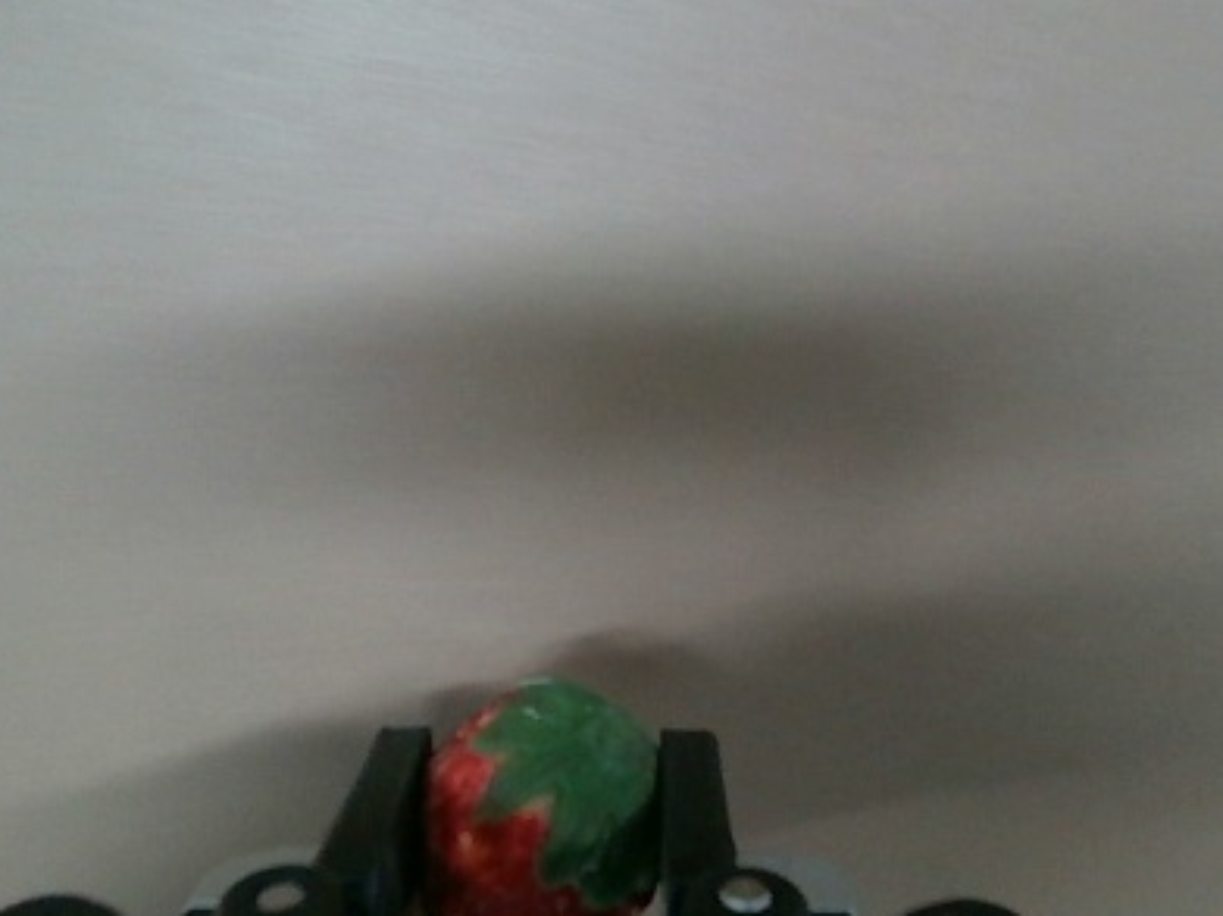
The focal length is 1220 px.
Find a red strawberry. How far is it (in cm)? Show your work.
Location: (539, 792)
Edges: (426, 825), (655, 825)
Size in the image = 655 - 426 = 229 px
True size ≈ 2.6 cm
Depth = focal length × true size / size in the image = 1220 × 2.6 / 229 = 13.9 cm
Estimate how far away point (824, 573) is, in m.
0.173
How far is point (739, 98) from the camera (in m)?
0.165
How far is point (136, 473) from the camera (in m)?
0.171
